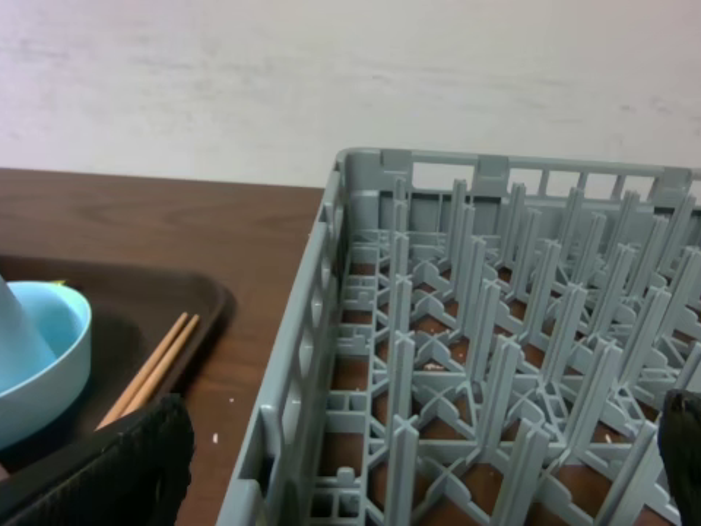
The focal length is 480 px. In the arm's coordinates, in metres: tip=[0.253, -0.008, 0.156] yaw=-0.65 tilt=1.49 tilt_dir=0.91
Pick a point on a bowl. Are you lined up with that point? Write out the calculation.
Bowl: at (15, 414)
Going straight down, the gripper lands: below the image
Gap right in the image ≈ -0.209 m
Gap up in the image ≈ 0.113 m
Image right, in the arm's axes = (cos(yaw), sin(yaw)) = (cos(-0.65), sin(-0.65)) = (0.796, -0.605)
Image up, in the arm's axes = (-sin(yaw), cos(yaw)) = (0.605, 0.796)
Move = gap right * image right + gap up * image up = -0.209 * (0.796, -0.605) + 0.113 * (0.605, 0.796) = (-0.098, 0.216) m
Goal = tip + move = (0.253, -0.008) + (-0.098, 0.216) = (0.155, 0.208) m
Distance to move = sqrt((-0.098)^2 + 0.216^2) = 0.237 m
Lined up (within 0.02 m)? 0.237 >= 0.02, so no
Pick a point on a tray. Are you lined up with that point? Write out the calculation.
Tray: at (138, 297)
Going straight down, the gripper lands: below the image
Gap right in the image ≈ -0.221 m
Gap up in the image ≈ 0.256 m
Image right, in the arm's axes = (cos(yaw), sin(yaw)) = (cos(-0.65), sin(-0.65)) = (0.796, -0.605)
Image up, in the arm's axes = (-sin(yaw), cos(yaw)) = (0.605, 0.796)
Move = gap right * image right + gap up * image up = -0.221 * (0.796, -0.605) + 0.256 * (0.605, 0.796) = (-0.021, 0.337) m
Goal = tip + move = (0.253, -0.008) + (-0.021, 0.337) = (0.232, 0.329) m
Distance to move = sqrt((-0.021)^2 + 0.337^2) = 0.338 m
Lined up (within 0.02 m)? 0.338 >= 0.02, so no
